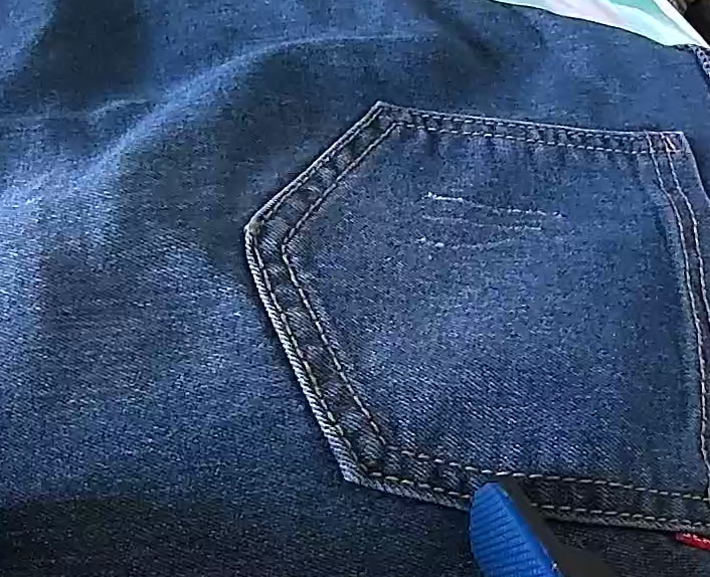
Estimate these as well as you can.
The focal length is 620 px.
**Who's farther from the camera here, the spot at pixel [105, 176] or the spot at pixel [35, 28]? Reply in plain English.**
Comparing the spot at pixel [105, 176] with the spot at pixel [35, 28], the object at greater depth is the spot at pixel [35, 28].

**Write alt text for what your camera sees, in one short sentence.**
Close-up of blue jeans with a stitched back pocket and a blue gripper tip at the bottom edge.

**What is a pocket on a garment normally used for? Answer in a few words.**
Holding small personal items

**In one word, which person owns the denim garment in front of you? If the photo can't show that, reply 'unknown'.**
Unknown

